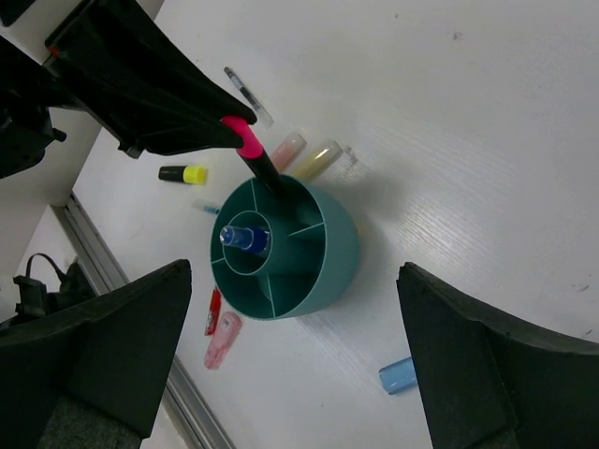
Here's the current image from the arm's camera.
Prompt: how far do the fingers have to go forward to get to the teal organiser bowl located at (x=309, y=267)
[inches]
Response: 5.4 in.

Prompt: How far do I need to slide sideways to line up with the teal organiser bowl? [inches]
Response: 0.3 in to the right.

